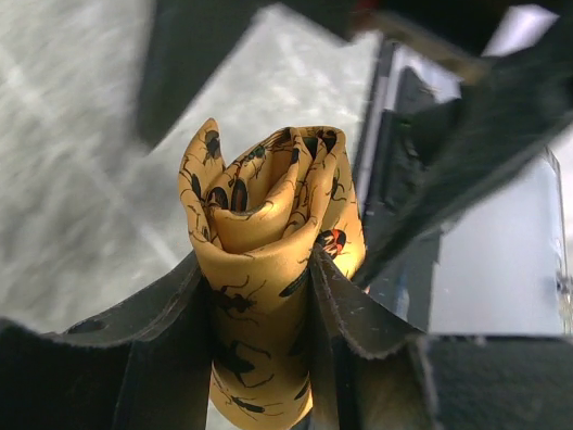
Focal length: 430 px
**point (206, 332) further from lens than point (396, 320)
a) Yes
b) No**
a)

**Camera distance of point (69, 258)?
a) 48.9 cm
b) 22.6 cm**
b)

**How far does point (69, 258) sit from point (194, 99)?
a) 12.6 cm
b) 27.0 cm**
a)

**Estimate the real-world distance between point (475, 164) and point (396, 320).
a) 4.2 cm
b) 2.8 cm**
a)

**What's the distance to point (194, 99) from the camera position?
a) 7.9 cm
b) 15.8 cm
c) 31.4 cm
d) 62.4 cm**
b)

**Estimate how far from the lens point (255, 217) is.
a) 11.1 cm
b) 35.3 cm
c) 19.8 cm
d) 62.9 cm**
a)

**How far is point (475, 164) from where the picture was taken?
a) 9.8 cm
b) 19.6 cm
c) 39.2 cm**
a)

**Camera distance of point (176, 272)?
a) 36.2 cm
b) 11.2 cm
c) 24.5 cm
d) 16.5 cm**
b)

